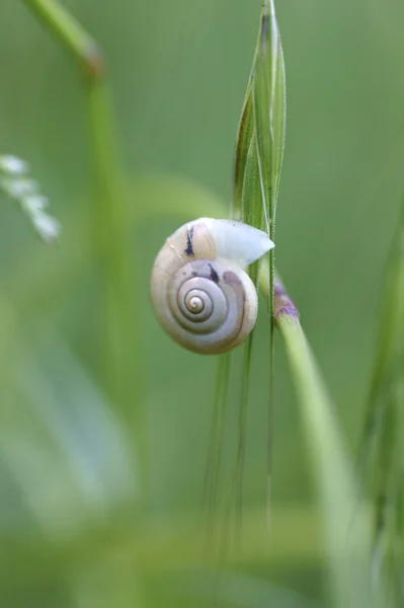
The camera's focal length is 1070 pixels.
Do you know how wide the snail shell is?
1.2 cm.
